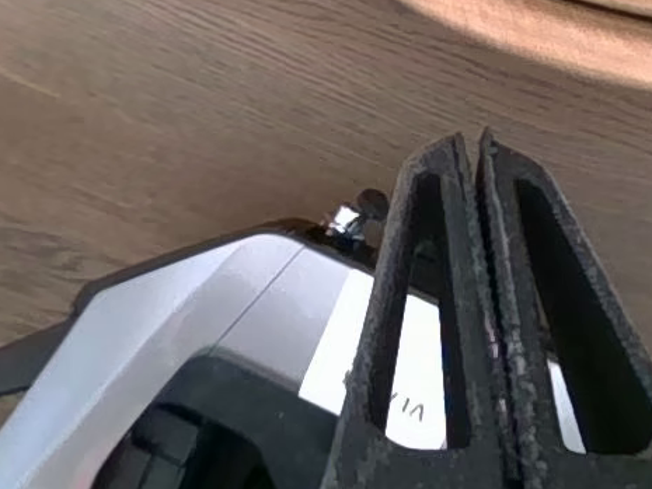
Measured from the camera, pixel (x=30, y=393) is 697 mm away.
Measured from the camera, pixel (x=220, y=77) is 828 mm away.
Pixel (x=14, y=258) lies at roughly 932 mm from the camera.
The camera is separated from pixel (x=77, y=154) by 887 mm.
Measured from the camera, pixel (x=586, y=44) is 234 mm away.
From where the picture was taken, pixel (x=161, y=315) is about 637 mm away.
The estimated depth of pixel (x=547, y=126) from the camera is 774 mm.
